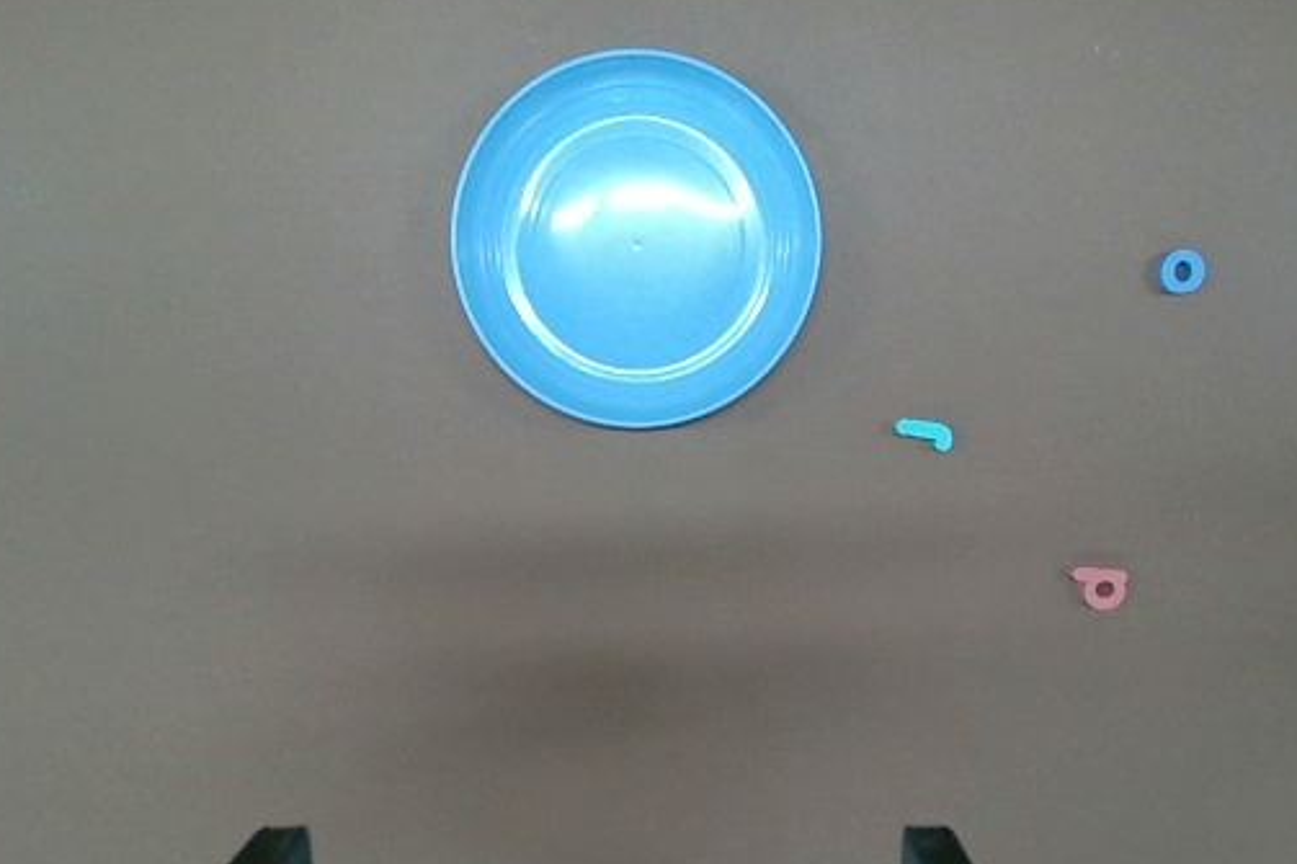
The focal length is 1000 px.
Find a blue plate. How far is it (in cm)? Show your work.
Location: (633, 207)
Edge pixels: (470, 156), (802, 322)
Size in pixels = √((802 - 470)² + (322 - 156)²) = 371 px
Real size ≈ 19.7 cm
Depth = focal length × real size / size in pixels = 1000 × 19.7 / 371 = 53.1 cm
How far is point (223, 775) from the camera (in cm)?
59.4
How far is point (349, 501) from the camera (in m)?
0.572
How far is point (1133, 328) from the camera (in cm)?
56.8
